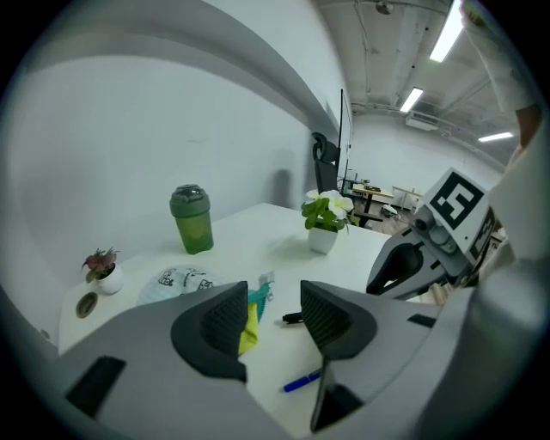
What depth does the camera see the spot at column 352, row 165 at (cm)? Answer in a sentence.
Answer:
From where the picture was taken, the spot at column 352, row 165 is about 364.4 cm away.
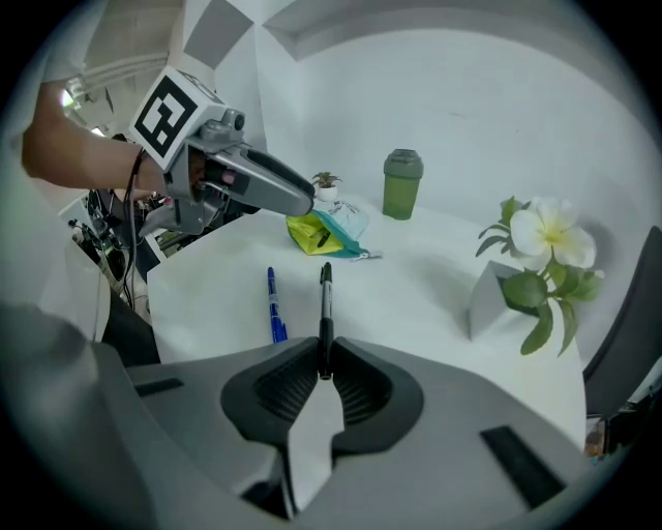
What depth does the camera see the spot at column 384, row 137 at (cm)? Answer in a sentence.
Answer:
From where the picture was taken, the spot at column 384, row 137 is about 42.2 cm away.
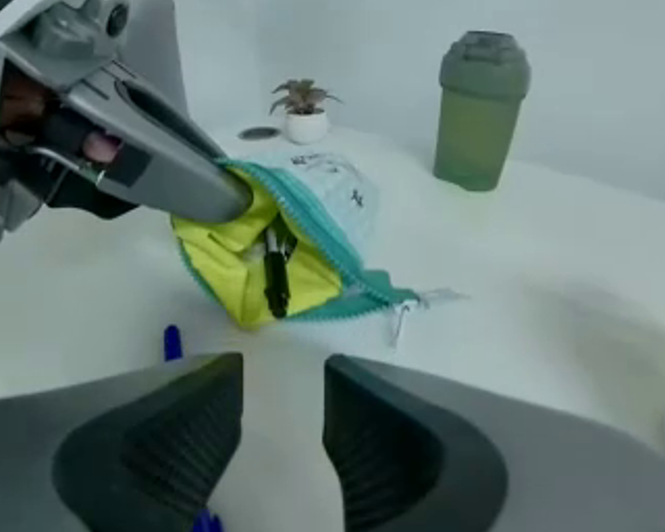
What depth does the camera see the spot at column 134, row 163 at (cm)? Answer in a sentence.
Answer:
From where the picture was taken, the spot at column 134, row 163 is about 10.7 cm away.
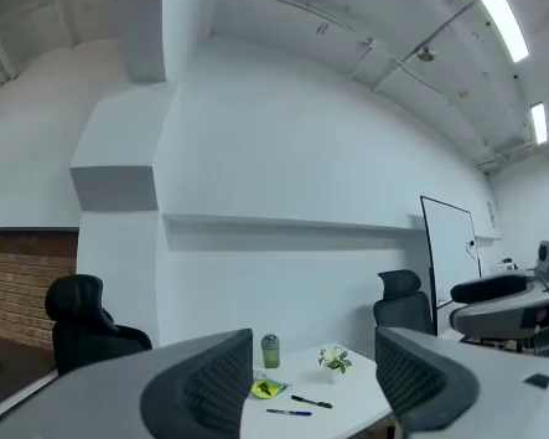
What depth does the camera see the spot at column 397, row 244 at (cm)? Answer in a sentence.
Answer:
From where the picture was taken, the spot at column 397, row 244 is about 136.3 cm away.
